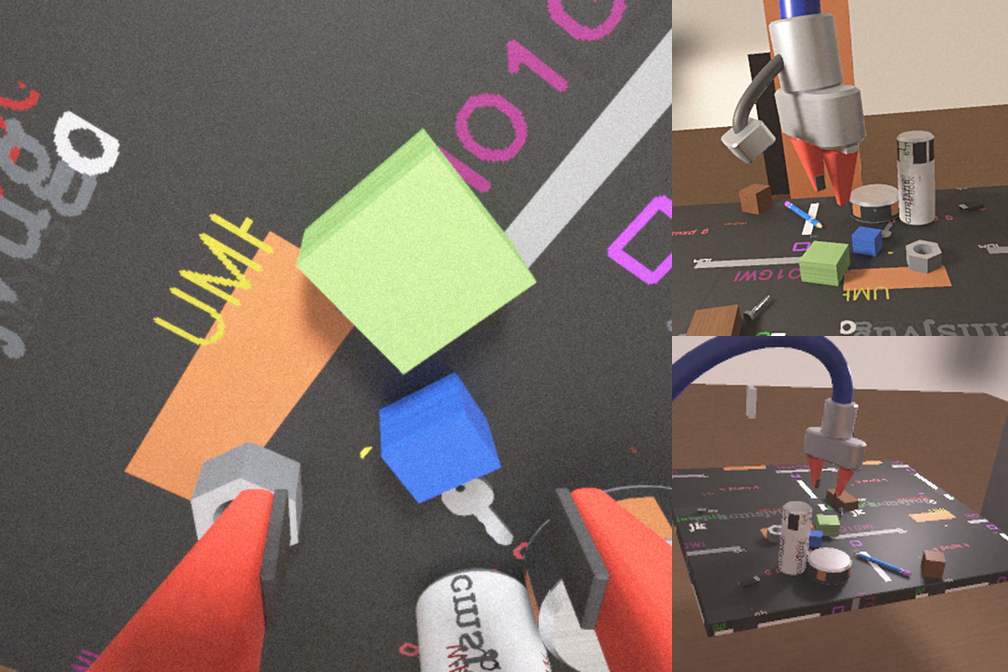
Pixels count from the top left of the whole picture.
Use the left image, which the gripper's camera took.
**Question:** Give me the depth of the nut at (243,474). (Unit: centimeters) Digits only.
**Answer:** 21.2

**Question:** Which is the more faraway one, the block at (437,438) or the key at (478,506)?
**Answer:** key

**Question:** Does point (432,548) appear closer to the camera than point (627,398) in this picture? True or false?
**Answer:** false

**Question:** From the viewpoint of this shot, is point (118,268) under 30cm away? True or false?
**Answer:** true

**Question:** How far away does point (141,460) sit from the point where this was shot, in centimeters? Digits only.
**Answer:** 23.5

